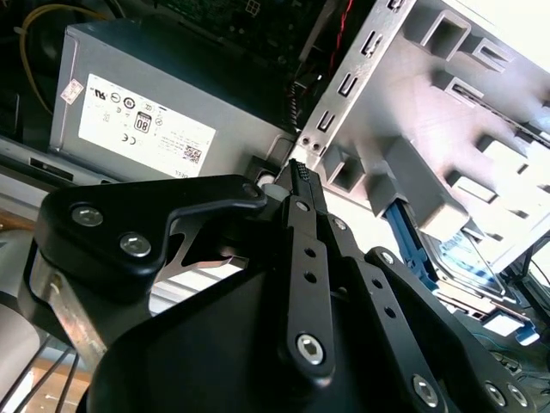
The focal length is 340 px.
Distance of the spot at [113, 157] relative to the spot at [313, 344], in millimeters? No need to be exact.
Just about 197 mm.
which is nearer, the spot at [88, 52] or the spot at [113, 157]
Looks like the spot at [88, 52].
Any idea how far the spot at [88, 52] is from the spot at [121, 264], in millimeters? No need to be exact.
Best guess: 166 mm.
